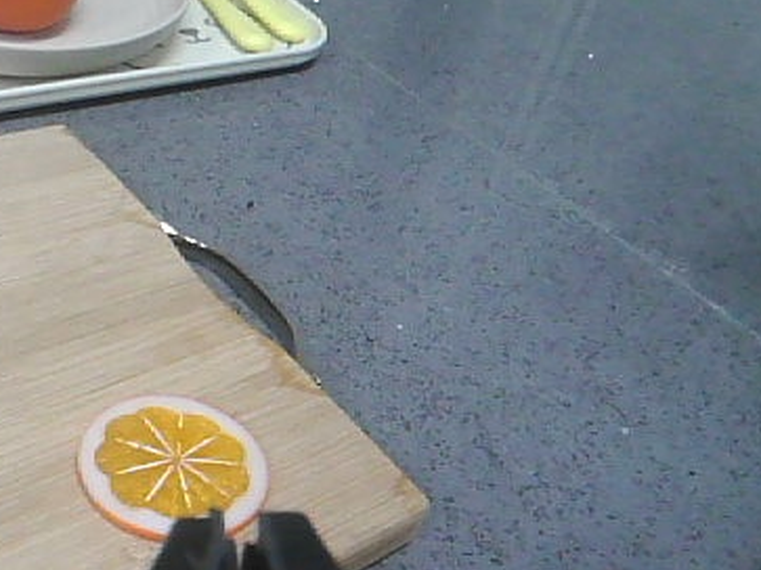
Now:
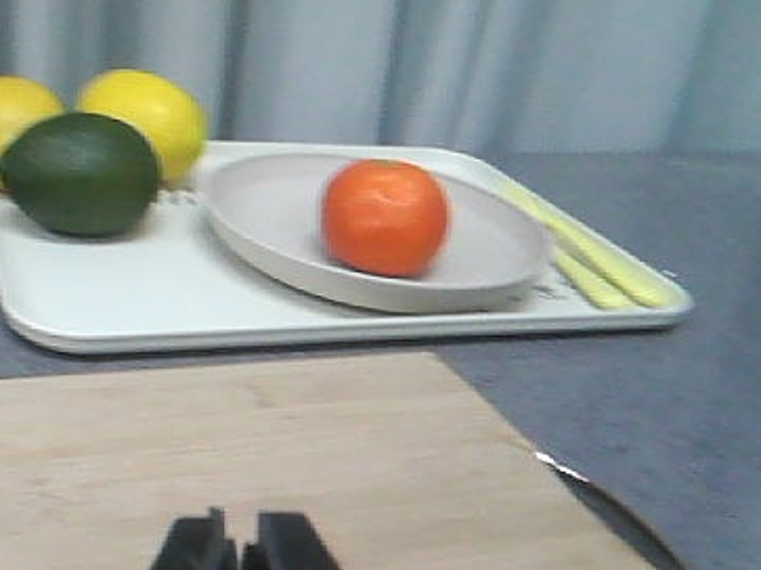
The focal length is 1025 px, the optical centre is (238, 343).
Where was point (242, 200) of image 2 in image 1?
out of view
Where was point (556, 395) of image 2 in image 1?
[192, 154]
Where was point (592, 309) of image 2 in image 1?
[235, 51]
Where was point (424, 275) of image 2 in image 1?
[61, 27]
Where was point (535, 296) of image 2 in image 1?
[181, 41]
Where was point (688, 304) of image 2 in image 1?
[325, 37]
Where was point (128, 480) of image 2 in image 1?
out of view
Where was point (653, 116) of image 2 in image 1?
out of view
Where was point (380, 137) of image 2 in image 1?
out of view
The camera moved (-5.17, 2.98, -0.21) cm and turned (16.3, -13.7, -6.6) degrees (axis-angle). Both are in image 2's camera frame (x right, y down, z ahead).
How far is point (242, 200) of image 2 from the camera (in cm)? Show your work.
Same point in image 1: out of view, so can't triangulate
Depth by eye ≈ 61.7 cm
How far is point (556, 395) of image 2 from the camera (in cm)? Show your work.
Same point in image 1: (192, 154)
Lens distortion: small
With the camera's turn undone = (192, 154) rotated by (-16.3, 13.7, 6.6) degrees = (445, 458)
Parallax in x = 445 - 556 = -111 px
Pixels from centre = 445 - 238 = 207 px
Depth = (focal length * move right - pixels from centre * move ahead) / parallax = (1025 * (-5.17) - 207 * (-0.21)) / (-111) = (-5299.25 - (-43.47)) / (-111) = -5255.78 / (-111) = 47.3 cm
